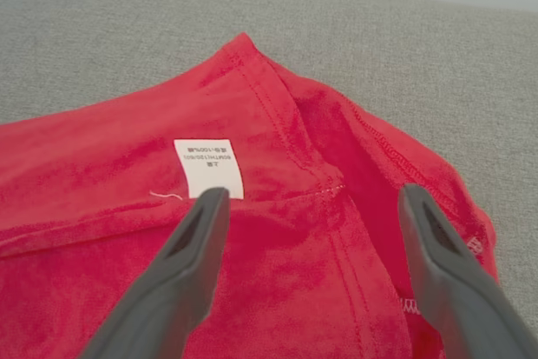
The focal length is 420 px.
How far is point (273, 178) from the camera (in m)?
0.21
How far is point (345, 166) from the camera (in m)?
0.22
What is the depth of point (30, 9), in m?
0.29
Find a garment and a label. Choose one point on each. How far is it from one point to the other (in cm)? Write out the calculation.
Garment: pixel (32, 223), depth ≈ 17.3 cm
Label: pixel (208, 168), depth ≈ 20.4 cm
Difference in the image plane ≈ 7.0 cm
Depth difference = 20.4 - 17.3 = 3.1 cm
Total distance = sqrt(difference in the image plane^2 + depth difference^2) = sqrt(7.0^2 + 3.1^2) = 7.7 cm
